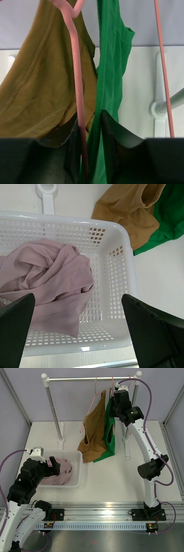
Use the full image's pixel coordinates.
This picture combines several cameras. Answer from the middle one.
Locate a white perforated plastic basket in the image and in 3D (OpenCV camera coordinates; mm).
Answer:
(123, 260), at (70, -35, 345)

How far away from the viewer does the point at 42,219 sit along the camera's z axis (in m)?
0.300

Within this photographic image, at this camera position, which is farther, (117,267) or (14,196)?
(14,196)

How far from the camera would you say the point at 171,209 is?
454 mm

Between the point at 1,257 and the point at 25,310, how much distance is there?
27.9 cm

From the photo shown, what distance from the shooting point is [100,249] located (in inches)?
16.00

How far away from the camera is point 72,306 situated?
0.304 m

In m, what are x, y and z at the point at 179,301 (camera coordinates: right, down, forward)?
(0.265, 0.078, 0.467)

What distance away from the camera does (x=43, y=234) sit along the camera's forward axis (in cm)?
33.7

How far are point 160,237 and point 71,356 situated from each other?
0.441 metres

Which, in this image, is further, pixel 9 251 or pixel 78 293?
pixel 9 251

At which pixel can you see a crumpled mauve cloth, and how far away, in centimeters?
[50,276], 31.5 centimeters

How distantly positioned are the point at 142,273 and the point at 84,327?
0.238m

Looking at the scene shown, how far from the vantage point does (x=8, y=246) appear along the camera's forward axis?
1.159ft

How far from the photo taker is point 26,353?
0.765ft

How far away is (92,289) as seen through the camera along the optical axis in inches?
13.49

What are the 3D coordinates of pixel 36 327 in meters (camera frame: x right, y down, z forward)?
(-0.112, 0.104, 0.296)

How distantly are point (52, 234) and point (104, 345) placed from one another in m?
0.260

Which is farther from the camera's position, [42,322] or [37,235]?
[37,235]
